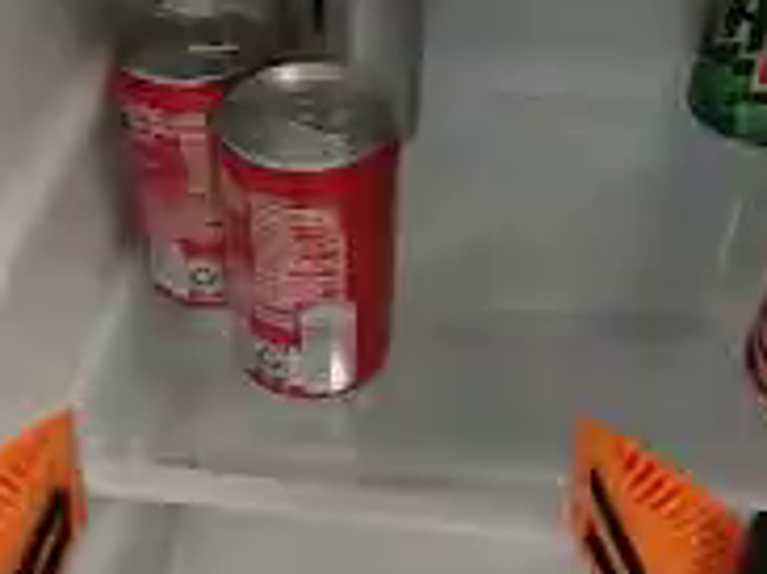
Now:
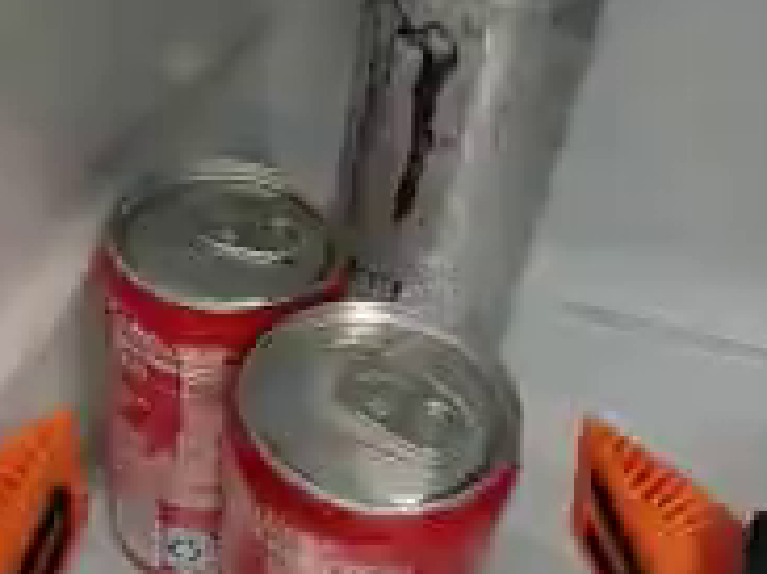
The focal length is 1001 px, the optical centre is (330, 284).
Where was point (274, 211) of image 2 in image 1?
[224, 27]
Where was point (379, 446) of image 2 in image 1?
[310, 134]
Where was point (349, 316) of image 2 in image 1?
[285, 73]
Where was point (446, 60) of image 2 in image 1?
out of view
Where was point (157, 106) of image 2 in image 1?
out of view
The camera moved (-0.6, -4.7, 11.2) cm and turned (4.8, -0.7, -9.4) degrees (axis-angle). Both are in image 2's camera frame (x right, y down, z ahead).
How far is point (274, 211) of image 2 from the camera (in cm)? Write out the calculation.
In image 1: (224, 27)
Lens distortion: small
With the camera's turn undone = (224, 27) rotated by (-4.8, 0.7, 9.4) degrees = (274, 102)
Parallax in y = 102 - 211 = -109 px
Pixels from centre = 102 - 284 = -182 px
Depth = (focal length * move down - pixels from centre * move ahead) / parallax = (1001 * (-4.7) - (-182) * 11.2) / (-109) = (-4704.7 - (-2038.4)) / (-109) = -2666.3 / (-109) = 24.5 cm
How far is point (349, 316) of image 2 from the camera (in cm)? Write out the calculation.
In image 1: (285, 73)
Lens distortion: small
With the camera's turn undone = (285, 73) rotated by (-4.8, 0.7, 9.4) degrees = (326, 156)
Parallax in y = 156 - 316 = -160 px
Pixels from centre = 156 - 284 = -128 px
Depth = (focal length * move down - pixels from centre * move ahead) / parallax = (1001 * (-4.7) - (-128) * 11.2) / (-160) = (-4704.7 - (-1433.6)) / (-160) = -3271.1 / (-160) = 20.4 cm
